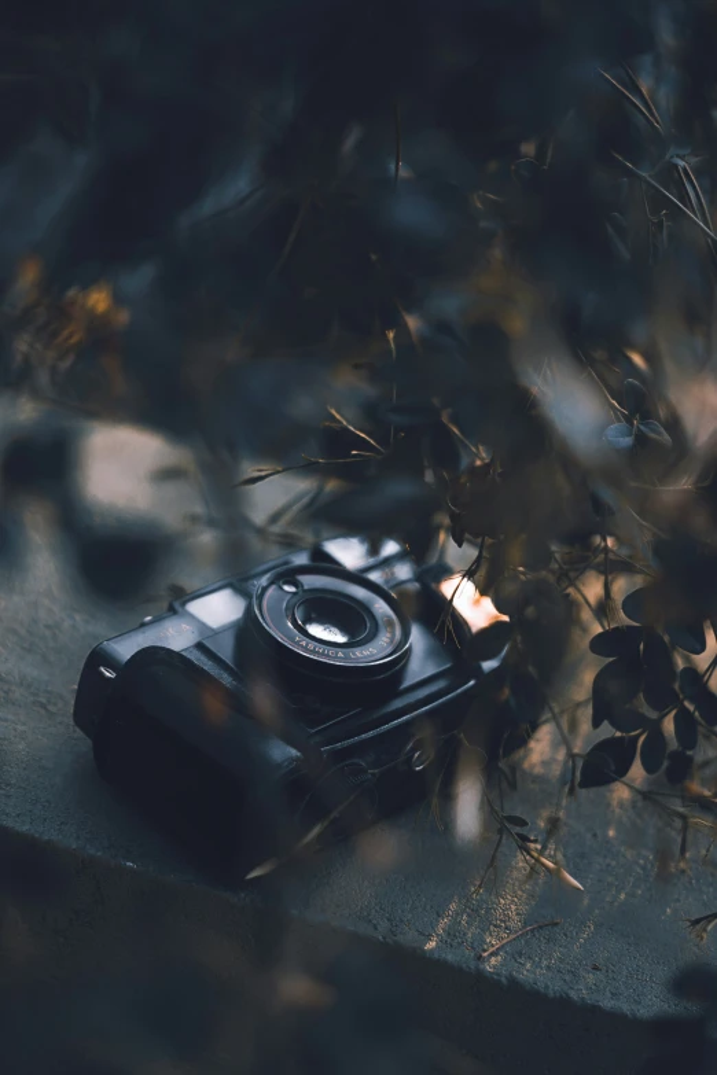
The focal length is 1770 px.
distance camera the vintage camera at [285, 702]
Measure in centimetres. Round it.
52 cm.

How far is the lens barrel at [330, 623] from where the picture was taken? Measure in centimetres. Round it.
56 cm.

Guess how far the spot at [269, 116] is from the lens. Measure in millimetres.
363 mm.

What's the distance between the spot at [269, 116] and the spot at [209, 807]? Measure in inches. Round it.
9 in.

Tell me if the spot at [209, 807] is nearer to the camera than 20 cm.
No.

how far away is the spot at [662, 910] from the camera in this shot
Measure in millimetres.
570 mm.

